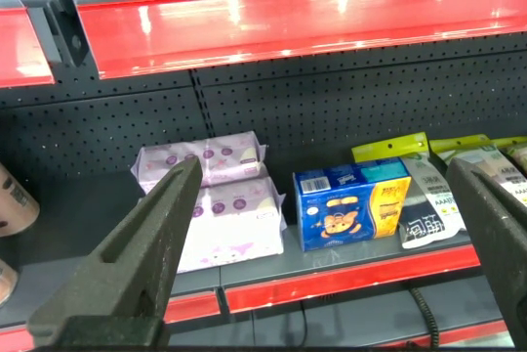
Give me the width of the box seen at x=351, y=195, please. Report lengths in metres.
0.161
